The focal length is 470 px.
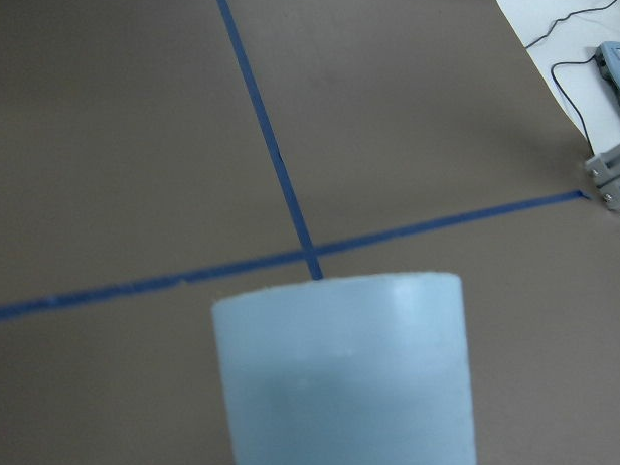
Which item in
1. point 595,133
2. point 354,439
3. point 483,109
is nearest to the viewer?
point 354,439

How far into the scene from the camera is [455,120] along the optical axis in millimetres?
508

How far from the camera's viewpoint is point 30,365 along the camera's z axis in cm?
28.2

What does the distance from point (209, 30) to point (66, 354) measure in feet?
1.031

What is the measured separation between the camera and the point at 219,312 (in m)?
0.118

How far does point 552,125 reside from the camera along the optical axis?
22.13 inches

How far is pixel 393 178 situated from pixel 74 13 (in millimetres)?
315

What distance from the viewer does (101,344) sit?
11.79 inches

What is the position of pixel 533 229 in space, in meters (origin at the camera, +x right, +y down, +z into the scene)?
(0.230, -0.003, 0.476)

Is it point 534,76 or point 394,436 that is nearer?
point 394,436

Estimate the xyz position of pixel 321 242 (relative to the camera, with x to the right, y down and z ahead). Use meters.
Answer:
(0.010, 0.008, 0.387)

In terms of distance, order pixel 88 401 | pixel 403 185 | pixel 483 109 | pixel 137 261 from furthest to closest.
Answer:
pixel 483 109 → pixel 403 185 → pixel 137 261 → pixel 88 401

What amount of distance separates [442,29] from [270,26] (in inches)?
9.00

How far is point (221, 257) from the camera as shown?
13.86 inches

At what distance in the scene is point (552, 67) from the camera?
2.648 feet

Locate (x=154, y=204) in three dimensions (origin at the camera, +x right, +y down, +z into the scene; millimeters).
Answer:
(-117, -21, 351)

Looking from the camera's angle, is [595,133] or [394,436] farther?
[595,133]

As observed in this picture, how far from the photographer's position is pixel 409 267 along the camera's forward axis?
40.6cm

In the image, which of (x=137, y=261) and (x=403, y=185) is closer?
(x=137, y=261)

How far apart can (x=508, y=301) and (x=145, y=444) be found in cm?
32.4

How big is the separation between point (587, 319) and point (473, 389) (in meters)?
0.160

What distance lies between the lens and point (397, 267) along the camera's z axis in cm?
40.1

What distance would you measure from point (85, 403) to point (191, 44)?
0.314 meters
